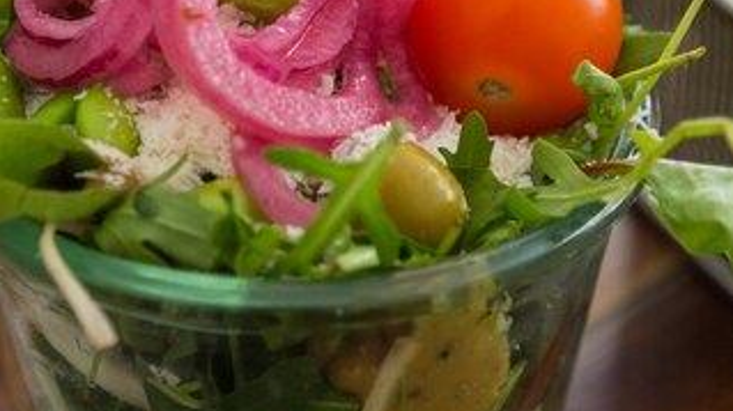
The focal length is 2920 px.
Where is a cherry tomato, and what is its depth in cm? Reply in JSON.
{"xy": [515, 24], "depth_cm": 44.3}
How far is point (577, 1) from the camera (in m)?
0.446
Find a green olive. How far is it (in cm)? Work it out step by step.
Location: (421, 196)
Opposite edges: (398, 148), (444, 239)
Size in the image = √((444 - 398)² + (239 - 148)²) = 102 px
Actual size ≈ 1.5 cm
Depth = focal length × actual size / size in the image = 2920 × 1.5 / 102 = 42.9 cm
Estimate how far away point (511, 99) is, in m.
0.448
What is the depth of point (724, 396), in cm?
51.0
